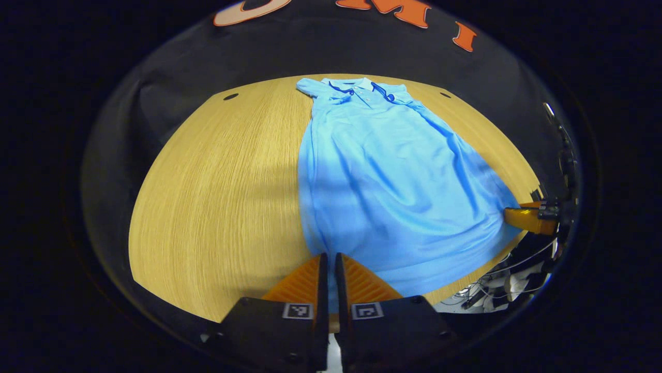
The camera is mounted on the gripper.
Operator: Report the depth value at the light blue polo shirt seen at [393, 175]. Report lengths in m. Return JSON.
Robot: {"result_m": 0.192}
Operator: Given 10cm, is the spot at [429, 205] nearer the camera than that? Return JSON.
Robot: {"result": false}
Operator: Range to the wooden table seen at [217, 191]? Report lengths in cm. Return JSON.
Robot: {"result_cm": 18.5}
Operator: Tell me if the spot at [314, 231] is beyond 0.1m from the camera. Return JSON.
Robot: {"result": true}
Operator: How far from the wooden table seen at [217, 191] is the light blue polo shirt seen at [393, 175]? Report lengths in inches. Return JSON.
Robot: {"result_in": 9.1}
